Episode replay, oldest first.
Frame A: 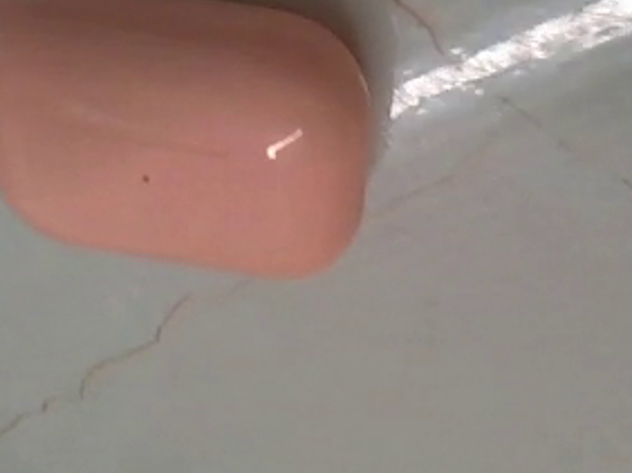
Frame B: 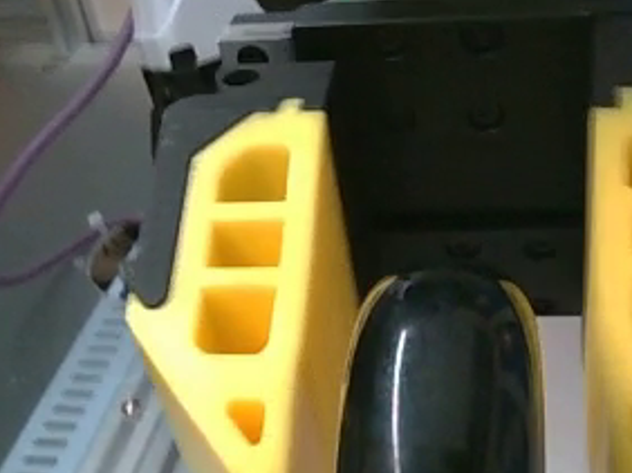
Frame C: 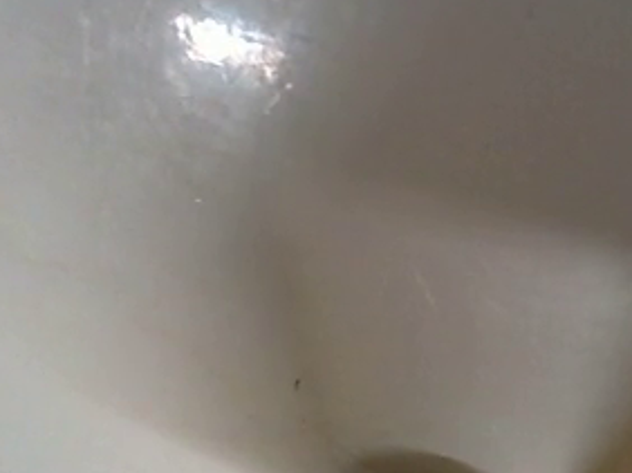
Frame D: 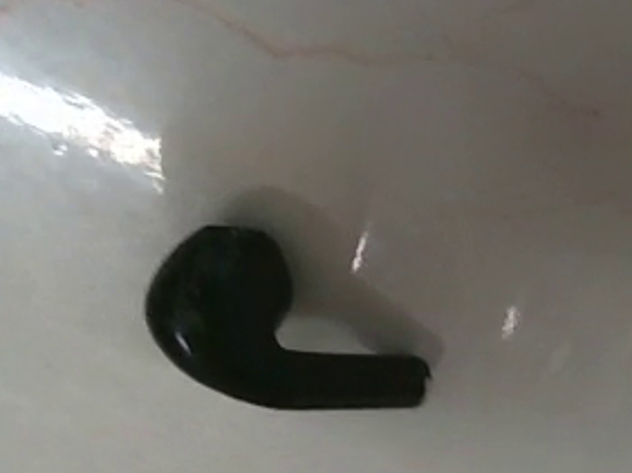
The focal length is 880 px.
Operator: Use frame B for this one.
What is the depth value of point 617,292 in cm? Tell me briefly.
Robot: Along the camera's viewing axis, point 617,292 is 10.9 centimeters out.
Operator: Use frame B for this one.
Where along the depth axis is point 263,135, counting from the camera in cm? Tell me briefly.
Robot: The depth at point 263,135 is 13.6 centimeters.
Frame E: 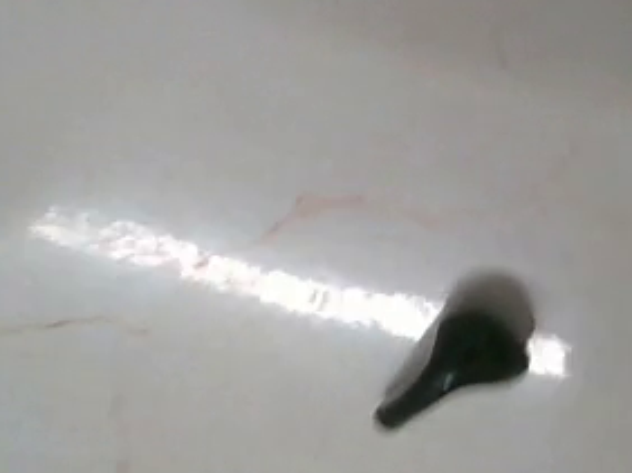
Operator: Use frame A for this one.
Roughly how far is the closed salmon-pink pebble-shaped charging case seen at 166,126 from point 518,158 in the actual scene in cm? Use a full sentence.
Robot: distance from the closed salmon-pink pebble-shaped charging case seen at 166,126 to point 518,158 is roughly 5.4 centimeters
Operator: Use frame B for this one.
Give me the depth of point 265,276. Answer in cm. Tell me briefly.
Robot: The camera is separated from point 265,276 by 12.2 centimeters.
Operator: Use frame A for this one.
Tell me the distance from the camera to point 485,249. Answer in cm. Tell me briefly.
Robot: The camera is separated from point 485,249 by 15.1 centimeters.
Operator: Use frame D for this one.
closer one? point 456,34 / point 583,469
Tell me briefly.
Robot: Depth-wise, of point 456,34 and point 583,469, the nearer is point 456,34.
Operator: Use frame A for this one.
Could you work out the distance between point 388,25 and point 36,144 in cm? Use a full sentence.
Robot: The real-world distance between point 388,25 and point 36,144 is approximately 5.3 centimeters.
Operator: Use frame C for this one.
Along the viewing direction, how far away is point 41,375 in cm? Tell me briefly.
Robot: Point 41,375 has a depth from the camera of 9.6 centimeters.
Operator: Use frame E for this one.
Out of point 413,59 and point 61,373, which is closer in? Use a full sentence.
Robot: Comparing point 413,59 with point 61,373, the nearer to the camera is point 413,59.
